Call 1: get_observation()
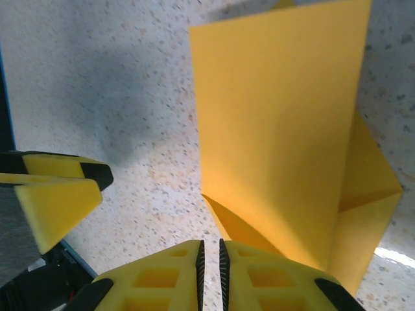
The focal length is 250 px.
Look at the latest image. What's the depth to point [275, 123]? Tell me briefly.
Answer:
Close to 4.5 inches.
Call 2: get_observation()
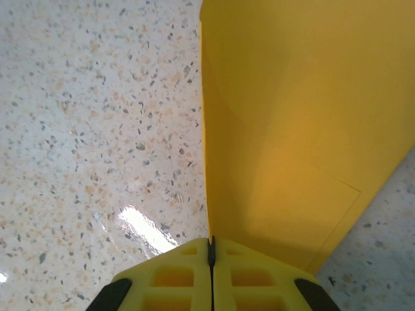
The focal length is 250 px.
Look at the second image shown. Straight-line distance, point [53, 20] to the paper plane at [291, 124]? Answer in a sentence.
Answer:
That's roughly 6.0 inches.
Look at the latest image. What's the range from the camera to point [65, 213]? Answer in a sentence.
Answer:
It's about 4.8 inches away.
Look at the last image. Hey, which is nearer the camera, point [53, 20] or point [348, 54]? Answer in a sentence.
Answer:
I'd say point [348, 54].
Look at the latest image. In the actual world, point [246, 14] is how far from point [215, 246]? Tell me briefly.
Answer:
About 3.8 inches apart.
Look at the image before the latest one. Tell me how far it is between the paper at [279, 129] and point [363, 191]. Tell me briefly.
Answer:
Roughly 1.6 inches in a straight line.
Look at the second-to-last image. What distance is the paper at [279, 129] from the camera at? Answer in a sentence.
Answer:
The depth is 4.4 inches.
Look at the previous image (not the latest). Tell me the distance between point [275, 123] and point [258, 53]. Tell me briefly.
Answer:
1.3 inches
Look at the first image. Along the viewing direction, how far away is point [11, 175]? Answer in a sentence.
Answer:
That's 5.1 inches.
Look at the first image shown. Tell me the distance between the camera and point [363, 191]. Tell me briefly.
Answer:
Looks like 3.9 inches.
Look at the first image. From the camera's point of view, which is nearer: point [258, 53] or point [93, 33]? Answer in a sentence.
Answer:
I'd say point [258, 53].
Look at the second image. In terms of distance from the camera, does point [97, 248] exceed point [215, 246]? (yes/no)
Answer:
Yes.
